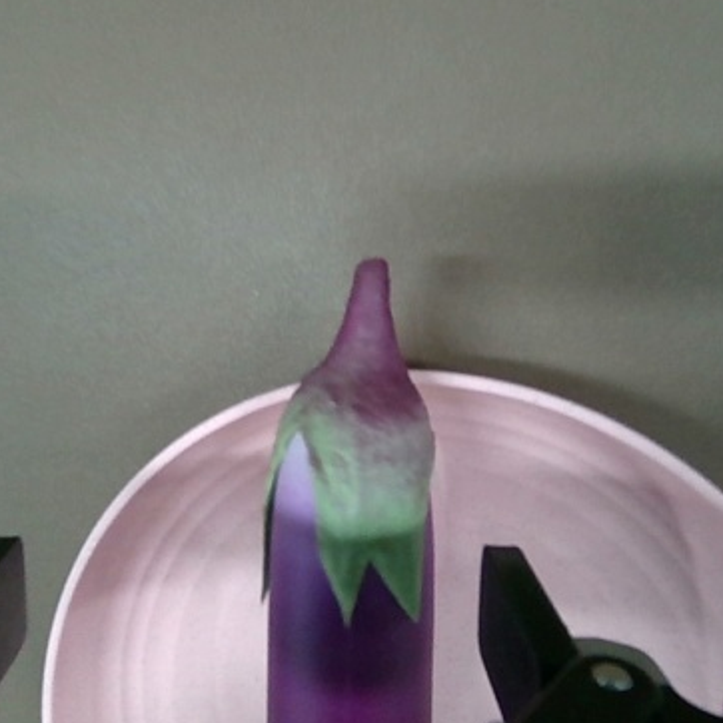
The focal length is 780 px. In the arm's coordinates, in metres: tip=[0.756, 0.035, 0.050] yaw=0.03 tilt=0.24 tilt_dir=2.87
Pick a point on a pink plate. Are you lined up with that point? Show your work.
Pink plate: pixel (648, 562)
Spot straight below the gripper: (257, 583)
Gap right in the picture ≈ 0.087 m
Gap up in the picture ≈ -0.006 m (measured in the arm's xy plane; from this camera angle, the point appears above the landing spot)
Picture right, in the arm's axes = (cos(yaw), sin(yaw)) = (cos(0.03), sin(0.03)) = (1.000, 0.030)
Picture up, in the arm's axes = (-sin(yaw), cos(yaw)) = (-0.030, 1.000)
Move = gap right × picture right + gap up × picture up = 0.087 × (1.000, 0.030) + (-0.006) × (-0.030, 1.000) = (0.087, -0.003) m
Target = tip + move = (0.756, 0.035) + (0.087, -0.003) = (0.843, 0.032) m
Distance to move = √(0.087² + (-0.003)²) = 0.087 m
Lined up (within 0.02 m)? 0.087 ≥ 0.02, so no
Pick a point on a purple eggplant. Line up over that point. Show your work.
Purple eggplant: pixel (346, 506)
Spot straight below the gripper: (257, 583)
Gap right in the picture ≈ 0.022 m
Gap up in the picture ≈ 0.019 m
Picture right, in the arm's axes = (cos(yaw), sin(yaw)) = (cos(0.03), sin(0.03)) = (1.000, 0.030)
Picture up, in the arm's axes = (-sin(yaw), cos(yaw)) = (-0.030, 1.000)
Move = gap right × picture right + gap up × picture up = 0.022 × (1.000, 0.030) + 0.019 × (-0.030, 1.000) = (0.021, 0.020) m
Target = tip + move = (0.756, 0.035) + (0.021, 0.020) = (0.777, 0.055) m
Distance to move = √(0.021² + 0.020²) = 0.029 m
Lined up to begin with (within 0.02 m)? 0.029 ≥ 0.02, so no
